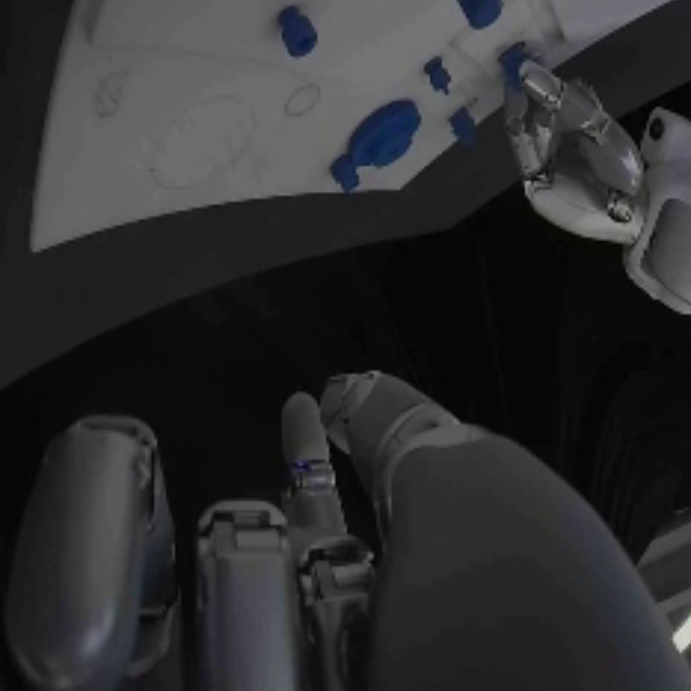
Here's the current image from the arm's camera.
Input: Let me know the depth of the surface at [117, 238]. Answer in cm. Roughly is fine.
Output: 23 cm
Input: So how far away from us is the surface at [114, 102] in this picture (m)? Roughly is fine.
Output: 0.15 m
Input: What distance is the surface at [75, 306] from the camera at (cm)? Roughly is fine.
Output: 25 cm
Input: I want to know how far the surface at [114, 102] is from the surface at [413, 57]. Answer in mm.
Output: 173 mm
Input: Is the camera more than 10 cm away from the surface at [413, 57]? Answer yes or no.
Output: Yes
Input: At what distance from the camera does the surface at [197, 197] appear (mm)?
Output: 250 mm
